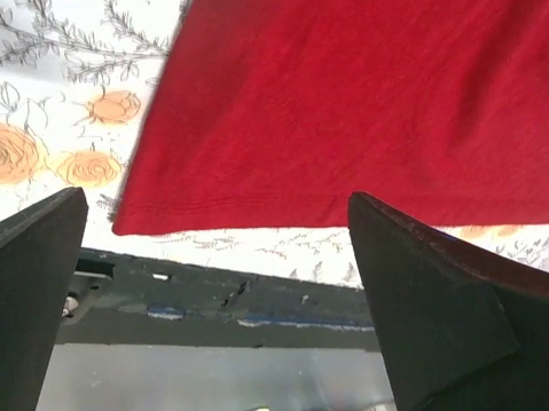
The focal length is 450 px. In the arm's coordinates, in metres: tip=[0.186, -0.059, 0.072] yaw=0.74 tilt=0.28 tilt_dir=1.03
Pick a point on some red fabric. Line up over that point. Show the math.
Red fabric: pixel (394, 48)
Spot straight below the gripper: (180, 94)
Error right in the picture ≈ 0.097 m
Error up in the picture ≈ 0.008 m
Picture right, in the arm's axes = (cos(yaw), sin(yaw)) = (cos(0.74), sin(0.74)) = (0.738, 0.674)
Picture up, in the arm's axes = (-sin(yaw), cos(yaw)) = (-0.674, 0.738)
Move = error right × picture right + error up × picture up = 0.097 × (0.738, 0.674) + 0.008 × (-0.674, 0.738) = (0.066, 0.071) m
New position = tip + move = (0.186, -0.059) + (0.066, 0.071) = (0.252, 0.012) m
Distance to move = √(0.066² + 0.071²) = 0.097 m
Lined up to begin with (within 0.02 m)? 0.097 ≥ 0.02, so no
